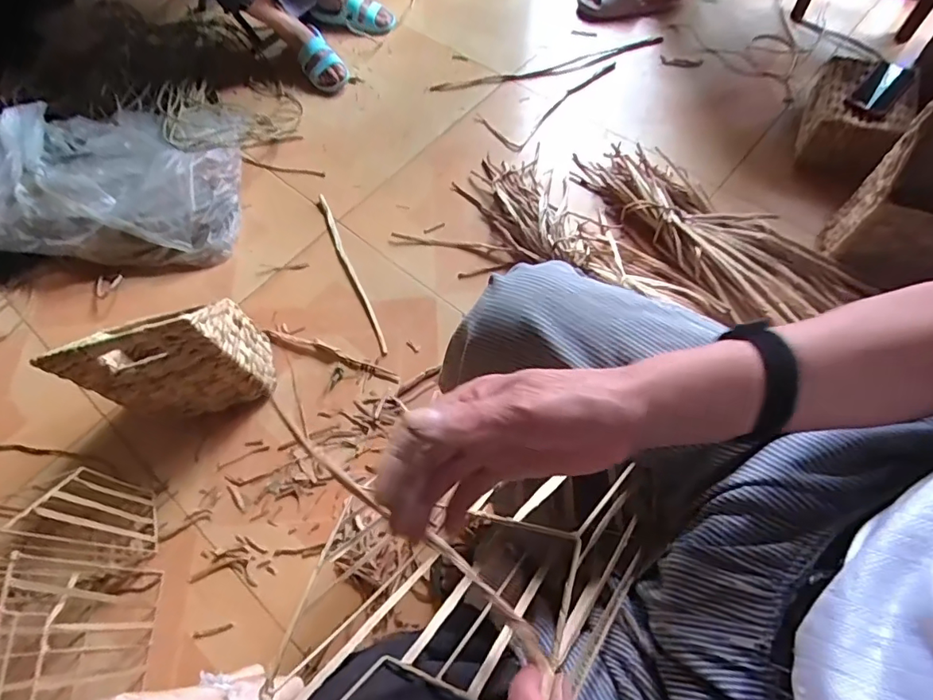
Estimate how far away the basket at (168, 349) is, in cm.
83.2
